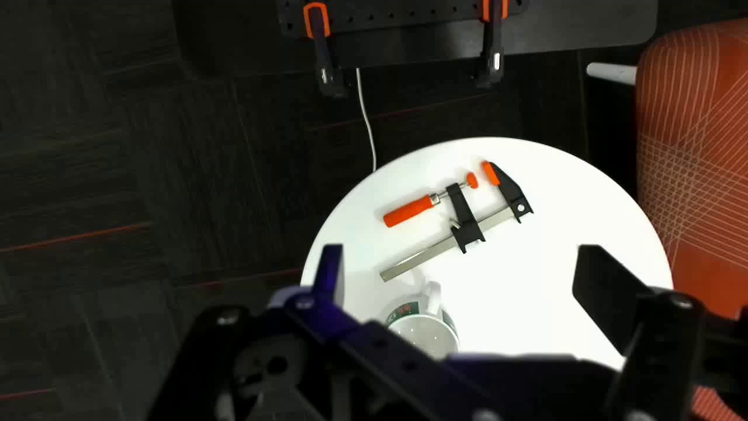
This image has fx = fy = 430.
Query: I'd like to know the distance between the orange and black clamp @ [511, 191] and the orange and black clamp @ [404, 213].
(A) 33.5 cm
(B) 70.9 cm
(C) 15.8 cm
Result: C
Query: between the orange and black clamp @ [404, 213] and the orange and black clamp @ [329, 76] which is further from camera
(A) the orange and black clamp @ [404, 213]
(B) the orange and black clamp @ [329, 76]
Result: A
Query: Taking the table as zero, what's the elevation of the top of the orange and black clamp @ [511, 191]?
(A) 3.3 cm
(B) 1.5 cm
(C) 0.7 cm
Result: A
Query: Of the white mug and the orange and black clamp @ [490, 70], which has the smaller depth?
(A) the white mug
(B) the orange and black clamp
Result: B
